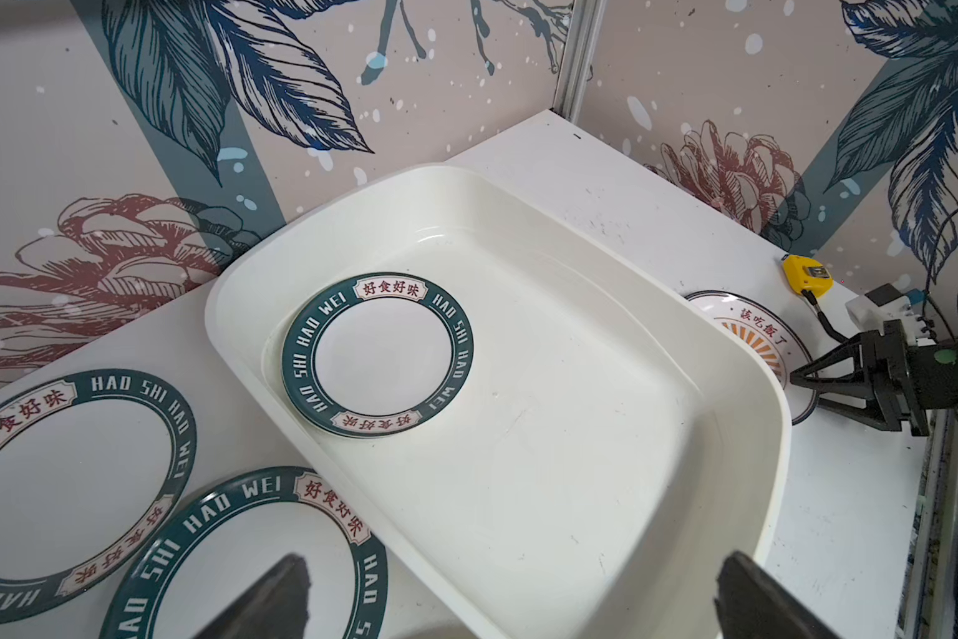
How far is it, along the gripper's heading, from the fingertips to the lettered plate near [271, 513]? 177 mm in the pointing direction.
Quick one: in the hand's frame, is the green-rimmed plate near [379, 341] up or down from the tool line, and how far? Go 115 mm down.
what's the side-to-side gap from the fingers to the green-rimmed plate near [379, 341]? About 135 mm to the left, I think.
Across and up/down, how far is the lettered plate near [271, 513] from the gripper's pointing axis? Move the gripper 192 mm to the left and 185 mm down.
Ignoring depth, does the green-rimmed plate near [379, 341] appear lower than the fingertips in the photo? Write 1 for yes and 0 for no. 0.
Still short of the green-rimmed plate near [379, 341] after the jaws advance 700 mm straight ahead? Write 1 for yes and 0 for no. 0
